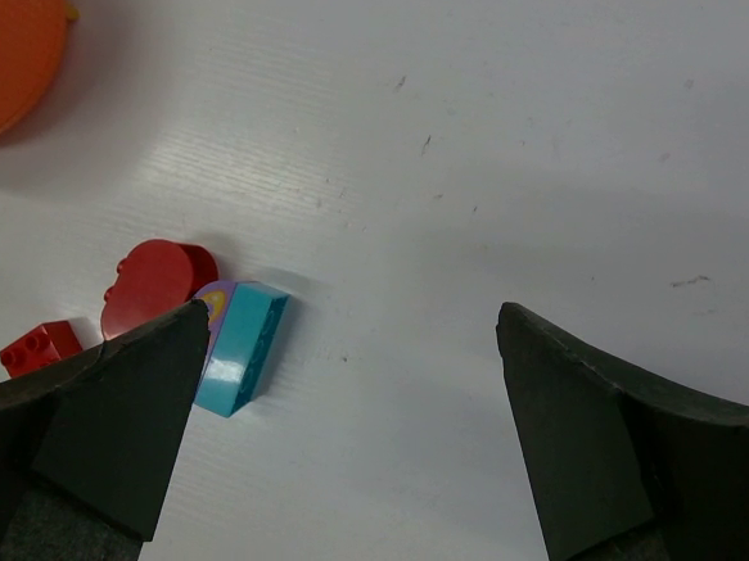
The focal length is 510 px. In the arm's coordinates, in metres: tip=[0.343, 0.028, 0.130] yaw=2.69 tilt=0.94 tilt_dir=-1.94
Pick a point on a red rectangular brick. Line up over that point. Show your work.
Red rectangular brick: pixel (37, 347)
Spot straight below the gripper: (388, 299)
Gap right in the image ≈ -0.186 m
Gap up in the image ≈ -0.026 m
Image right, in the arm's axes = (cos(yaw), sin(yaw)) = (cos(2.69), sin(2.69)) = (-0.900, 0.436)
Image up, in the arm's axes = (-sin(yaw), cos(yaw)) = (-0.436, -0.900)
Move = gap right × image right + gap up × image up = -0.186 × (-0.900, 0.436) + (-0.026) × (-0.436, -0.900) = (0.179, -0.058) m
Goal = tip + move = (0.343, 0.028) + (0.179, -0.058) = (0.522, -0.030) m
Distance to move = √(0.179² + (-0.058)²) = 0.188 m
Lined up to begin with (within 0.02 m)? 0.188 ≥ 0.02, so no
